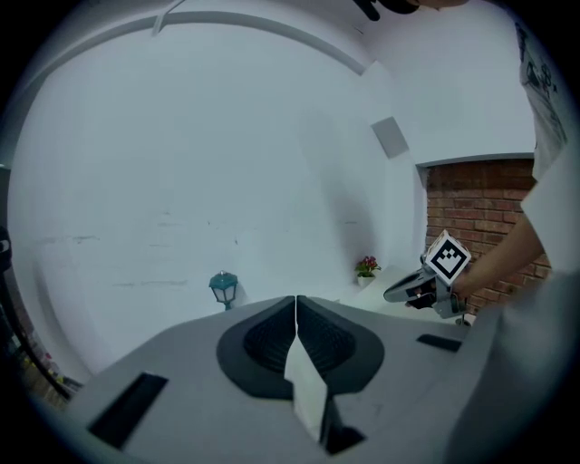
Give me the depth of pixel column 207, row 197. ~35.0 centimeters
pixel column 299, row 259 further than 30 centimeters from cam yes
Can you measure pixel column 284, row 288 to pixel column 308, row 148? ~53.2 centimeters
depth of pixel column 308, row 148 ~47.1 centimeters
